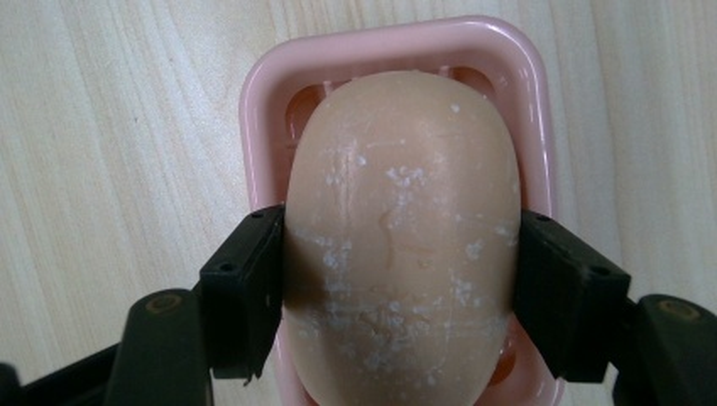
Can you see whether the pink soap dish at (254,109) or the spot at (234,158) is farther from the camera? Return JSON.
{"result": "spot at (234,158)"}

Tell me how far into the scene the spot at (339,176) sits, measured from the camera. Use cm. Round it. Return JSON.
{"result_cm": 7}

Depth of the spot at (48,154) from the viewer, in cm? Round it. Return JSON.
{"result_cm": 14}

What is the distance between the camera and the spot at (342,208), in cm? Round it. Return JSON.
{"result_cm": 7}

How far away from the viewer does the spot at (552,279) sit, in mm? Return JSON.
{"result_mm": 74}

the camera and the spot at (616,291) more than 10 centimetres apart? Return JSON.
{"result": false}

